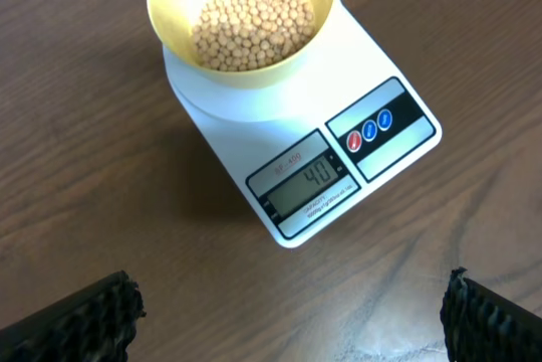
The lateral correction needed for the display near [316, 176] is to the right.
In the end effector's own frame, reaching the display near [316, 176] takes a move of 1.7cm right, 3.0cm down and 14.7cm forward.
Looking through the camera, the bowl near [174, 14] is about 21.3cm away.
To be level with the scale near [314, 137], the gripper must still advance 16.2cm.
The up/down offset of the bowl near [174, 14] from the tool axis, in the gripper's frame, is 7.7cm up.
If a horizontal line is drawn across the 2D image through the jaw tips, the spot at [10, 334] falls below it.
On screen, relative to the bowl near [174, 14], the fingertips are lower.
